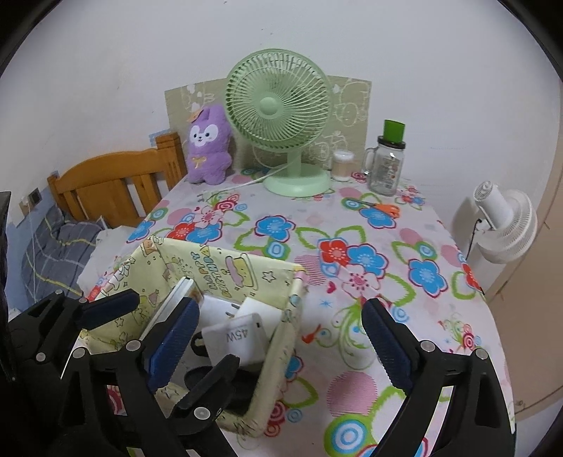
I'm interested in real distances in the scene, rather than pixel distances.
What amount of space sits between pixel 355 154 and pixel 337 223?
0.298 m

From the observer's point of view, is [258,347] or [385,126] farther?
[385,126]

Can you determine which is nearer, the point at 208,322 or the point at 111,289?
the point at 111,289

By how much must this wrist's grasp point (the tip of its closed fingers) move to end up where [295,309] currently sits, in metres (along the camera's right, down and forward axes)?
(0.012, 0.019, 0.039)

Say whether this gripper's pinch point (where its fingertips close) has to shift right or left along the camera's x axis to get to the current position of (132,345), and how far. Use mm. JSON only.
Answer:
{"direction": "left", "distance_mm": 62}

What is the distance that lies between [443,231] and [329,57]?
0.515 meters

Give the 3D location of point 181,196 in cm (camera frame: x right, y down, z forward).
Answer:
(-25.8, -11.7, 52.2)

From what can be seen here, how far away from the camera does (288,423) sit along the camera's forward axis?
16.2 cm

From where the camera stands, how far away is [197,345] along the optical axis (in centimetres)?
20.6

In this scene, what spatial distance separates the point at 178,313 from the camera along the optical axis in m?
0.094

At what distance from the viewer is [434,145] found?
1.661 feet

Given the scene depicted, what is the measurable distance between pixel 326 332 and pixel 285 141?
0.342 m

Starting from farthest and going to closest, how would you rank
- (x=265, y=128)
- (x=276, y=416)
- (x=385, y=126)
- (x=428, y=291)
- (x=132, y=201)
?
(x=132, y=201)
(x=385, y=126)
(x=265, y=128)
(x=428, y=291)
(x=276, y=416)

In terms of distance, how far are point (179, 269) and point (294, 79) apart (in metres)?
0.349

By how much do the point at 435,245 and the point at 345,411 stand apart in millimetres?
352

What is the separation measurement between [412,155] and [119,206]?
112.0 centimetres

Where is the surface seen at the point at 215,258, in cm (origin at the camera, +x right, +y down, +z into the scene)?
(-6.8, 1.9, 22.2)

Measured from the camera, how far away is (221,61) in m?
0.427

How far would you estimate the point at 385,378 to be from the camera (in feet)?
0.624

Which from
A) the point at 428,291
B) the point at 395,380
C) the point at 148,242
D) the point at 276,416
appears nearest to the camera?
the point at 395,380

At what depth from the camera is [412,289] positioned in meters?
0.281

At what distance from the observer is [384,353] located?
0.080m

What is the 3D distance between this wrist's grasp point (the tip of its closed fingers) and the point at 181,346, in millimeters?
66

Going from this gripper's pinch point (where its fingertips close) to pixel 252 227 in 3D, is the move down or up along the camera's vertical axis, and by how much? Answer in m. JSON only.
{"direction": "up", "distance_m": 0.060}

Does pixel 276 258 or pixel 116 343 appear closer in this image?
pixel 116 343

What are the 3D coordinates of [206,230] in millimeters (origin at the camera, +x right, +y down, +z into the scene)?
(-143, -19, 407)

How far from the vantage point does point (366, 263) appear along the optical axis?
12.92 inches
